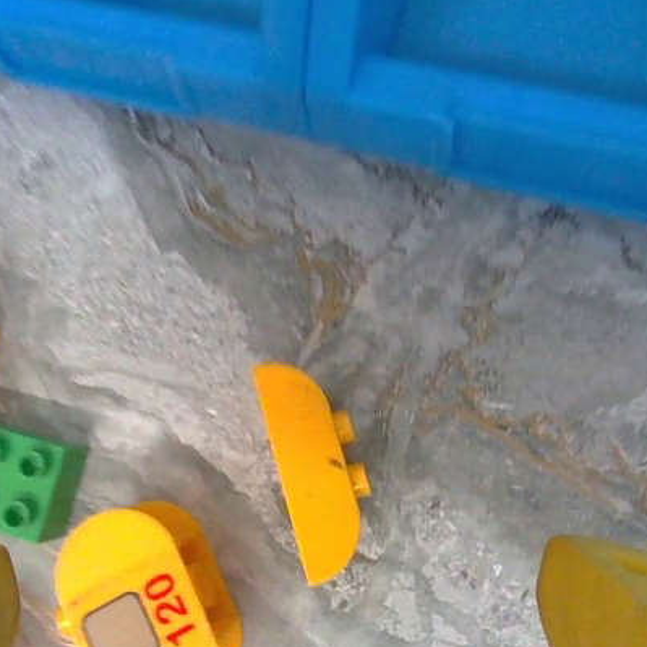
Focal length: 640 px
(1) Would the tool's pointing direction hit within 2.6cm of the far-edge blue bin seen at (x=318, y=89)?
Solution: No.
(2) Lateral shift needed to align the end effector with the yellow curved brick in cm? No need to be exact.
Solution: Right by 1cm.
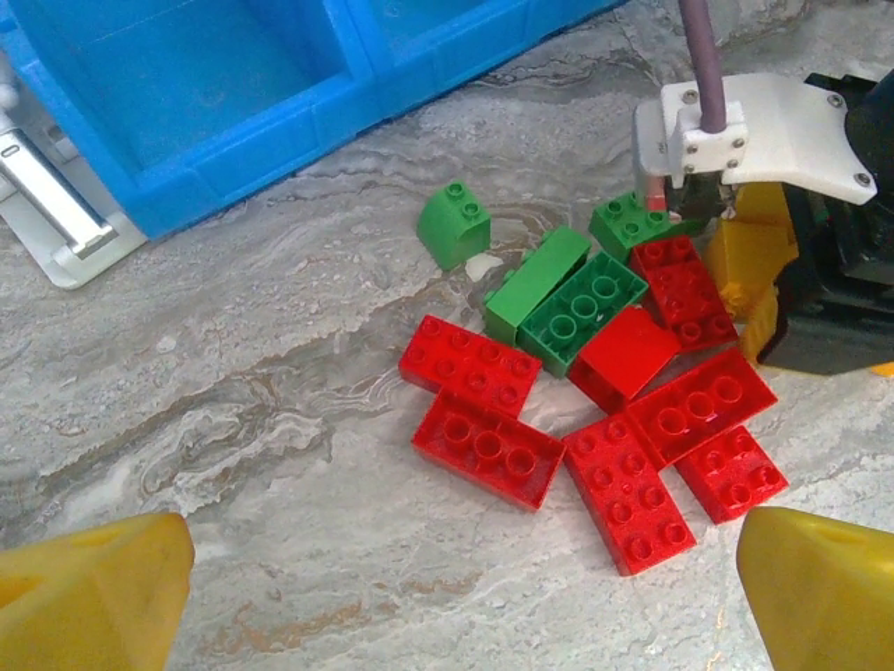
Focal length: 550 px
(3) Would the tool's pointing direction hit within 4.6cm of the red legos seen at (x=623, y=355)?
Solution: No.
